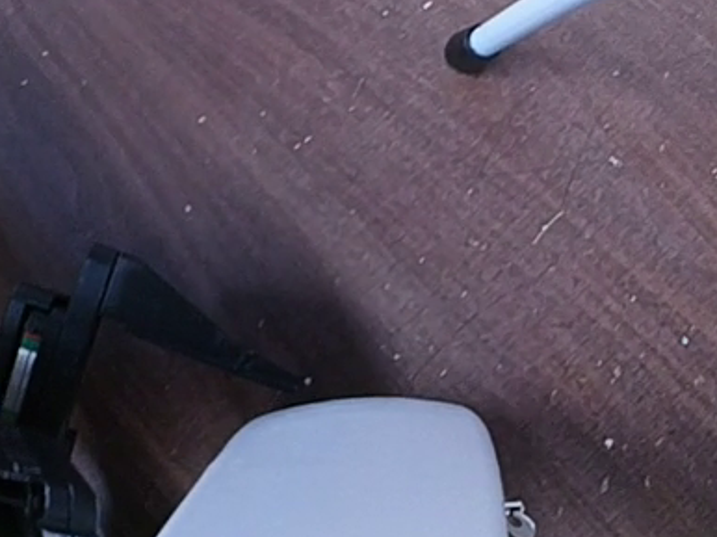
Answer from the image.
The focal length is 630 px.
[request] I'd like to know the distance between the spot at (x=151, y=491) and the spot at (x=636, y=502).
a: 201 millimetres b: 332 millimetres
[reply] a
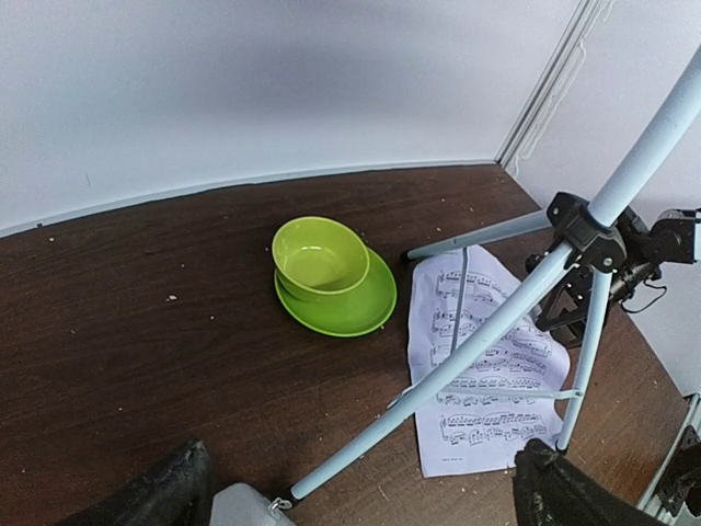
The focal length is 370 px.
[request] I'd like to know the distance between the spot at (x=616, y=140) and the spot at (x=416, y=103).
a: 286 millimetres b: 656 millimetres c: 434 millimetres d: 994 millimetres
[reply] c
